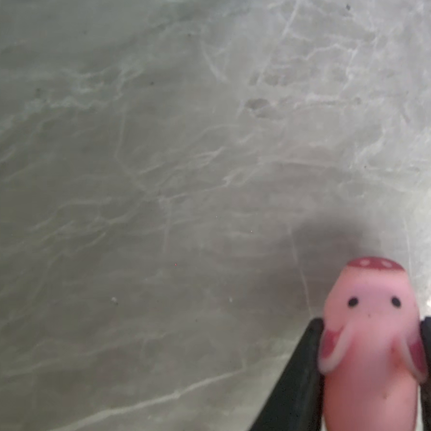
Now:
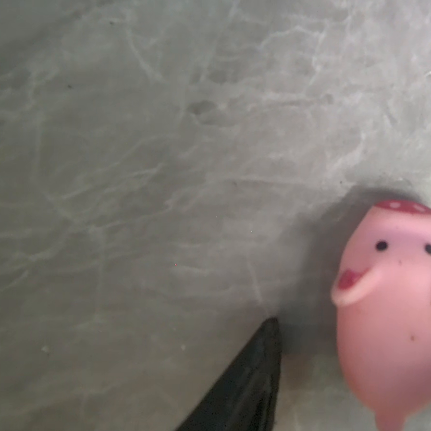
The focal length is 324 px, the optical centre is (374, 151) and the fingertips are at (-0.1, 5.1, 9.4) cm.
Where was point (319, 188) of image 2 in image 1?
[348, 171]
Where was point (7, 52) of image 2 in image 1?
[103, 53]
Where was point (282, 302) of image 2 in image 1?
[315, 263]
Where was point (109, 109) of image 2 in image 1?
[182, 102]
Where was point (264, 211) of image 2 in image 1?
[303, 187]
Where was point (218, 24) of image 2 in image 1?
[274, 39]
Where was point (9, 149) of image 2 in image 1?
[98, 131]
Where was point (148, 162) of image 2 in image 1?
[211, 145]
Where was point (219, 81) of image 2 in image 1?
[272, 84]
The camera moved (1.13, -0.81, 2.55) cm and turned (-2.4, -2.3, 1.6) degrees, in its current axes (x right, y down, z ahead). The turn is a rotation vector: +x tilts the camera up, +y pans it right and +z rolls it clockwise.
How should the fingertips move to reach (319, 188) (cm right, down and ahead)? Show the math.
In image 1: (348, 171)
Lens distortion: small
Corrected for the turn = (348, 171) rotated by (2.4, 2.3, -1.6) degrees = (361, 158)
Parallax in x = 361 - 319 = 42 px
Pixels from centre = 361 - 374 = -13 px
Depth = (focal length · move right - pixels from centre · move ahead) / parallax = (324 · 1.13 - (-13) · 2.55) / 42 = (366.12 - (-33.15)) / 42 = 399.27 / 42 = 9.5 cm
Right of the camera = (x - centre x) · depth / focal length = (319 - 374) · 9.5 / 324 = -1.6 cm
Down from the camera = (y - centre y) · depth / focal length = (188 - 151) · 9.5 / 324 = 1.1 cm
From the fingertips = (right, down, depth) - fingertips = (-1.6, 1.1, 9.5) - (-0.1, 5.1, 9.4) = (-1.5, -4.0, 0.1) cm
Between the fingers? no
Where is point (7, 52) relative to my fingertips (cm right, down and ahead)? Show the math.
In image 1: (103, 53)
Lens distortion: small
Corrected for the turn = (103, 53) rotated by (2.4, 2.3, -1.6) degrees = (118, 49)
Parallax in x = 118 - 7 = 111 px
Pixels from centre = 118 - 374 = -256 px
Depth = (focal length · move right - pixels from centre · move ahead) / parallax = (324 · 1.13 - (-256) · 2.55) / 111 = (366.12 - (-652.8)) / 111 = 1018.92 / 111 = 9.2 cm
Right of the camera ≈ -10.4 cm
Down from the camera ≈ -2.6 cm
From the fingertips = (right, down, depth) - fingertips = (-10.4, -2.6, 9.2) - (-0.1, 5.1, 9.4) = (-10.3, -7.7, -0.2) cm
Between the fingers? no
